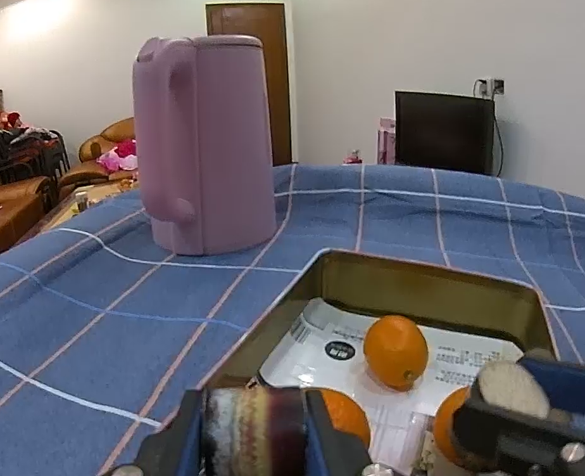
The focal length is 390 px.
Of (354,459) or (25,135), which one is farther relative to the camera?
(25,135)

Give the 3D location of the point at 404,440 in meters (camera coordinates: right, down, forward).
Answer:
(0.056, 0.093, 0.161)

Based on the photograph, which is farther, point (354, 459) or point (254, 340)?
point (254, 340)

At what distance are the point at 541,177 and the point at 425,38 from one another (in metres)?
1.109

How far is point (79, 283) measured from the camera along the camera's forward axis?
0.987 ft

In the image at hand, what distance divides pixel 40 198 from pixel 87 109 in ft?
4.639

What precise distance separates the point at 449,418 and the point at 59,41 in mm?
4650

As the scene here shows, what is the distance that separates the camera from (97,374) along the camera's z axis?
20.0cm

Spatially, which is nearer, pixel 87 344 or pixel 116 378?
pixel 116 378

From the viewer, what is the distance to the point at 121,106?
3750 millimetres

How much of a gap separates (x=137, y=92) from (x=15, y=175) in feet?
12.818

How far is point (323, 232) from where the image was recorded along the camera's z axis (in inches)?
16.63

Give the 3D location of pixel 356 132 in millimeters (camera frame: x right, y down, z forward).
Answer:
(532, -869, 3075)

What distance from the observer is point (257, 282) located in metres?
0.314

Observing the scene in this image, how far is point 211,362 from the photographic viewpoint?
21.4cm

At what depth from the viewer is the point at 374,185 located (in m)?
0.461

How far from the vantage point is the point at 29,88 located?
3.320 meters
